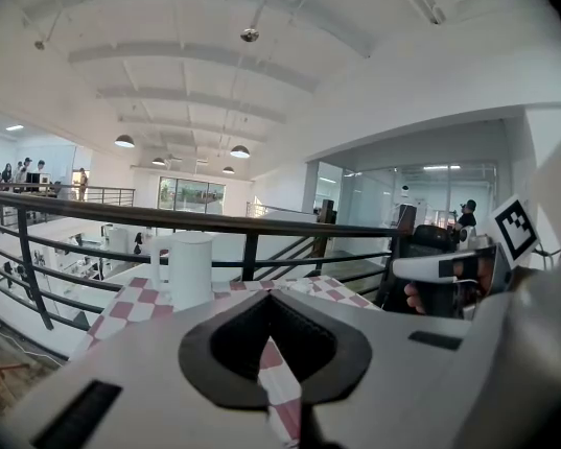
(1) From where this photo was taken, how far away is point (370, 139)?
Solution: 73.6 in or so.
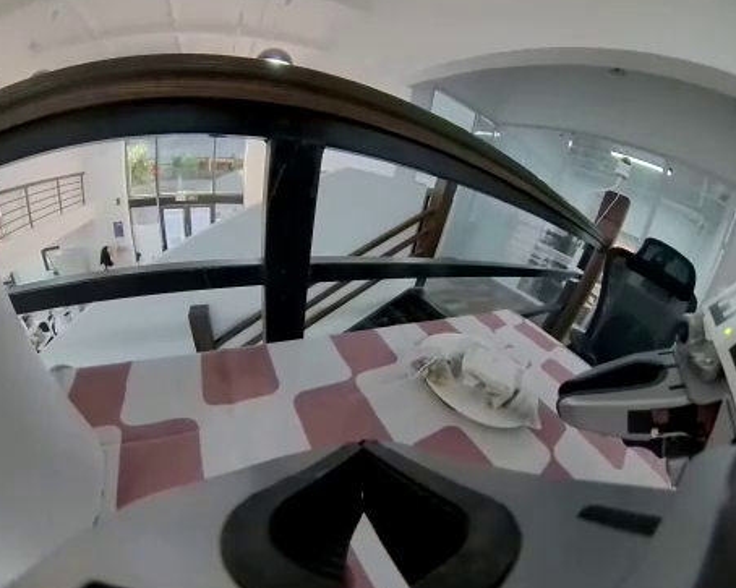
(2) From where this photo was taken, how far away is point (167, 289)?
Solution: 9.6 in or so.
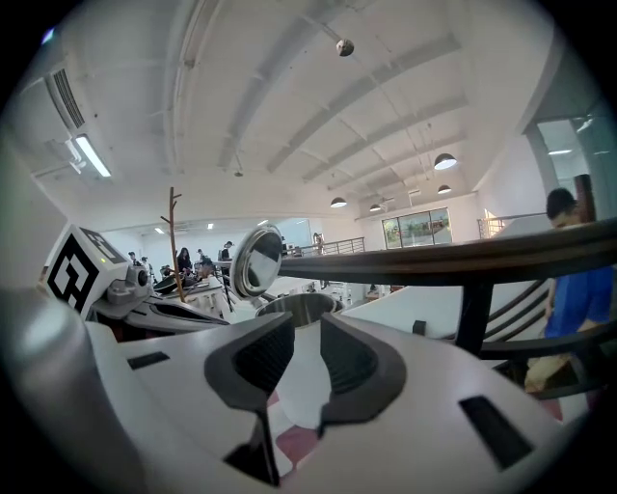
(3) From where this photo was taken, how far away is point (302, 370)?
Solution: 6.6 in or so.
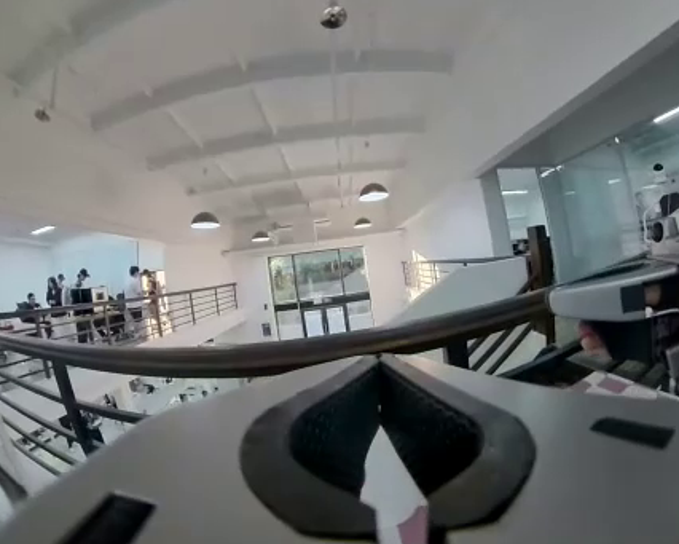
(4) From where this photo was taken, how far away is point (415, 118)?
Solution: 148.7 in or so.
